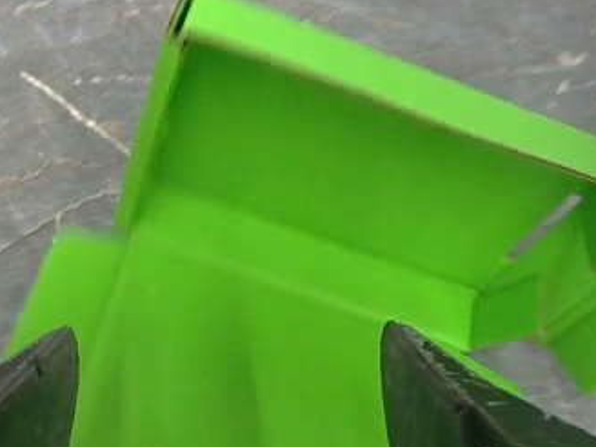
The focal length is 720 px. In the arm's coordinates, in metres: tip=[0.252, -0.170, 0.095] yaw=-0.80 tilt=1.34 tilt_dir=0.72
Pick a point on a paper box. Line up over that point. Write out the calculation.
Paper box: at (318, 237)
Spot straight below the gripper: (189, 417)
Gap right in the picture ≈ 0.039 m
Gap up in the picture ≈ 0.059 m
Picture right, in the arm's axes = (cos(yaw), sin(yaw)) = (cos(-0.80), sin(-0.80)) = (0.697, -0.717)
Picture up, in the arm's axes = (-sin(yaw), cos(yaw)) = (0.717, 0.697)
Move = gap right × picture right + gap up × picture up = 0.039 × (0.697, -0.717) + 0.059 × (0.717, 0.697) = (0.069, 0.013) m
New position = tip + move = (0.252, -0.170) + (0.069, 0.013) = (0.321, -0.157) m
Length of the move = √(0.069² + 0.013²) = 0.070 m
Lined up to begin with (within 0.02 m)? 0.070 ≥ 0.02, so no
